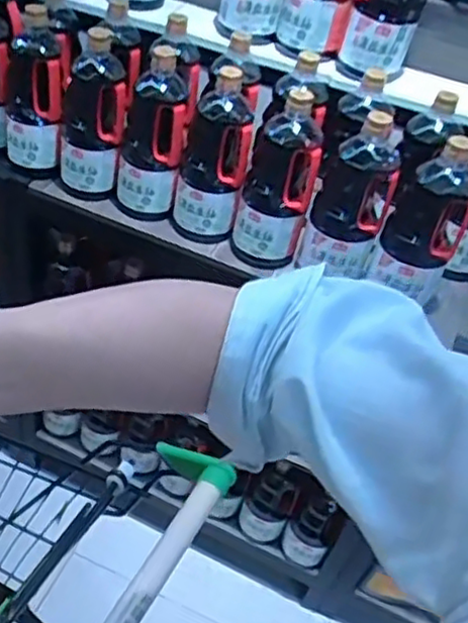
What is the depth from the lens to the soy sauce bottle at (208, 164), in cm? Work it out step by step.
Edges: (240, 69), (194, 241)
Physical size across the line of sight: about 27.4 cm
Size in the image = sqrt((240 - 194)^2 + (241 - 69)^2) = 178 px
Focal length: about 690 px
Distance = focal length * physical size / size in the image = 690 * 27.4 / 178 = 106.2 cm
